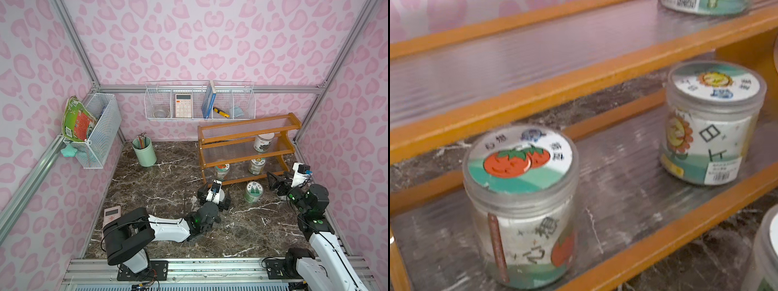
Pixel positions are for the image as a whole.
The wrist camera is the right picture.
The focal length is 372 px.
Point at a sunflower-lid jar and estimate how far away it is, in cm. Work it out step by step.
Position in the image: (710, 124)
Opposite edges: (686, 182), (724, 62)
Size in pixels = √((724 - 686)² + (182 - 62)²) = 126 px
True size ≈ 11.6 cm
Distance = focal length × true size / size in pixels = 372 × 11.6 / 126 = 34.2 cm
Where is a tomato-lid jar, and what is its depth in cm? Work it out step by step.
Position in the image: (520, 209)
Opposite edges: (472, 205), (577, 209)
Size in pixels = √((577 - 472)² + (209 - 205)²) = 105 px
True size ≈ 7.3 cm
Distance = focal length × true size / size in pixels = 372 × 7.3 / 105 = 25.9 cm
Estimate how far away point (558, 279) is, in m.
0.294
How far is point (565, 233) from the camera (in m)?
0.269
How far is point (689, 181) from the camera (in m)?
0.368
